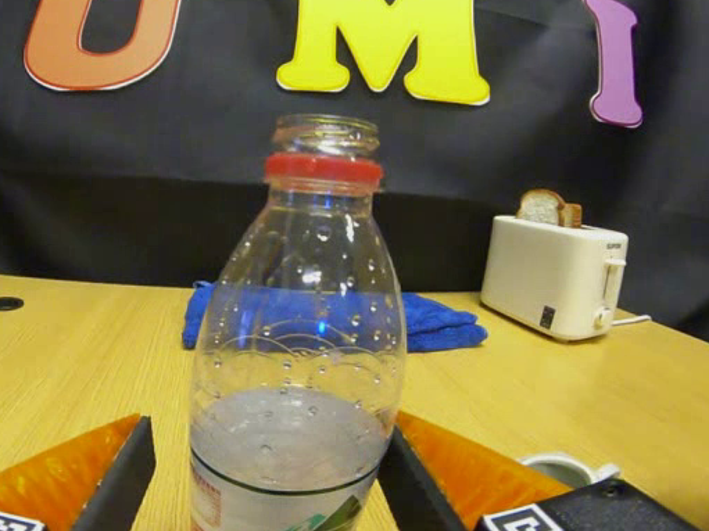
**Question:** What's the range from the camera to the point at x=346, y=182 in mm? Leave out the unit.
**Answer:** 98

**Question:** Depth estimate for the point at x=262, y=528, please. Measure in mm. Leave out the unit.
**Answer:** 101

**Question:** distance from camera to the point at x=425, y=347 in mm? Leave out the unit.
**Answer:** 457

**Question:** State how much farther from the camera the point at x=458, y=219 is than the point at x=20, y=283. Measure in mm. Leave out the unit.
**Answer:** 163

**Question:** Say the depth of the point at x=487, y=332. Measure in mm. Leave out the unit.
**Answer:** 529

**Question:** What's the z-distance of the point at x=472, y=164 from the camera in mm? Leave out the unit.
**Answer:** 634

